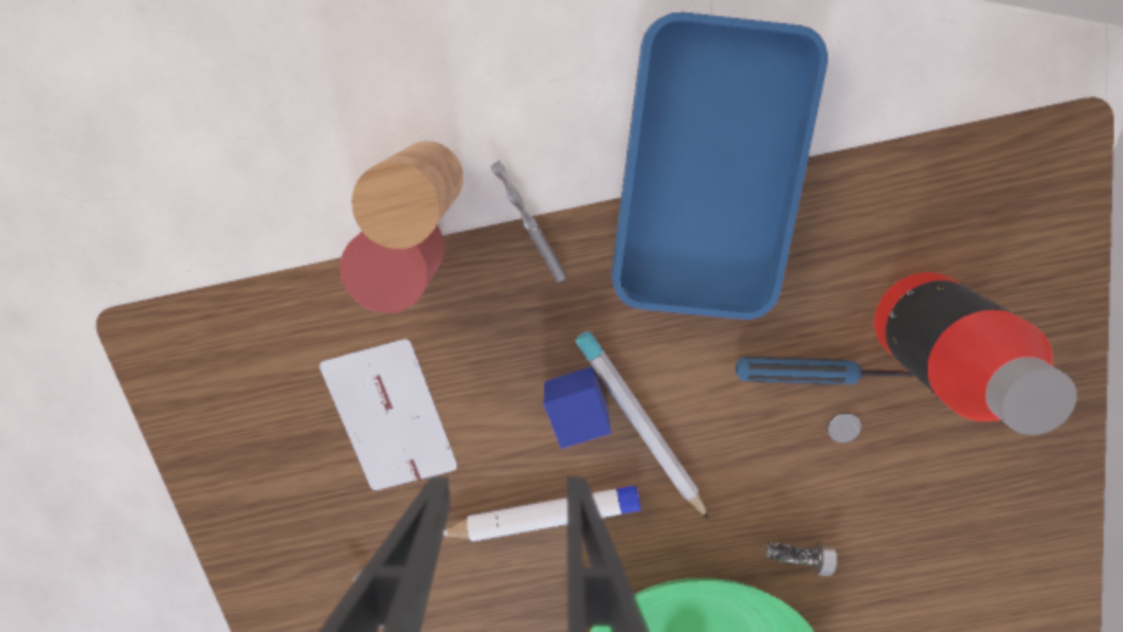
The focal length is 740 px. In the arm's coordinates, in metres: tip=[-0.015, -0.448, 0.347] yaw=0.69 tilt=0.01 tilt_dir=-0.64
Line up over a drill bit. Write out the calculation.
Drill bit: at (530, 223)
Spot straight below the gripper: (544, 205)
Offset right in the image ~ -0.007 m
Offset up in the image ~ -0.008 m
Image right, in the arm's axes = (cos(yaw), sin(yaw)) = (cos(0.69), sin(0.69)) = (0.771, 0.637)
Image up, in the arm's axes = (-sin(yaw), cos(yaw)) = (-0.637, 0.771)
Move = offset right * image right + offset up * image up = -0.007 * (0.771, 0.637) + (-0.008) * (-0.637, 0.771) = (0.000, -0.011) m
Target = tip + move = (-0.015, -0.448) + (0.000, -0.011) = (-0.015, -0.459) m
Length of the move = sqrt(0.000**2 + (-0.011)**2) = 0.011 m
Already lined up (within 0.02 m)? 0.011 < 0.02, so yes
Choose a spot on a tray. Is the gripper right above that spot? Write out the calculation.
Tray: at (716, 162)
Spot straight below the gripper: (544, 205)
Offset right in the image ~ 0.089 m
Offset up in the image ~ 0.023 m
Image right, in the arm's axes = (cos(yaw), sin(yaw)) = (cos(0.69), sin(0.69)) = (0.771, 0.637)
Image up, in the arm's axes = (-sin(yaw), cos(yaw)) = (-0.637, 0.771)
Move = offset right * image right + offset up * image up = 0.089 * (0.771, 0.637) + 0.023 * (-0.637, 0.771) = (0.054, 0.074) m
Target = tip + move = (-0.015, -0.448) + (0.054, 0.074) = (0.039, -0.374) m
Length of the move = sqrt(0.054**2 + 0.074**2) = 0.092 m
Lined up (within 0.02 m)? 0.092 >= 0.02, so no
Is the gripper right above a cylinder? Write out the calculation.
Cylinder: at (407, 193)
Spot straight below the gripper: (544, 205)
Offset right in the image ~ -0.054 m
Offset up in the image ~ 0.021 m
Image right, in the arm's axes = (cos(yaw), sin(yaw)) = (cos(0.69), sin(0.69)) = (0.771, 0.637)
Image up, in the arm's axes = (-sin(yaw), cos(yaw)) = (-0.637, 0.771)
Move = offset right * image right + offset up * image up = -0.054 * (0.771, 0.637) + 0.021 * (-0.637, 0.771) = (-0.055, -0.018) m
Target = tip + move = (-0.015, -0.448) + (-0.055, -0.018) = (-0.070, -0.466) m
Length of the move = sqrt((-0.055)**2 + (-0.018)**2) = 0.058 m
Lined up (within 0.02 m)? 0.058 >= 0.02, so no
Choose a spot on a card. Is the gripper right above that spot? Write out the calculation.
Card: at (388, 415)
Spot straight below the gripper: (544, 205)
Offset right in the image ~ -0.091 m
Offset up in the image ~ -0.121 m
Image right, in the arm's axes = (cos(yaw), sin(yaw)) = (cos(0.69), sin(0.69)) = (0.771, 0.637)
Image up, in the arm's axes = (-sin(yaw), cos(yaw)) = (-0.637, 0.771)
Move = offset right * image right + offset up * image up = -0.091 * (0.771, 0.637) + (-0.121) * (-0.637, 0.771) = (0.007, -0.151) m
Target = tip + move = (-0.015, -0.448) + (0.007, -0.151) = (-0.008, -0.599) m
Length of the move = sqrt(0.007**2 + (-0.151)**2) = 0.151 m
Lined up (within 0.02 m)? 0.151 >= 0.02, so no
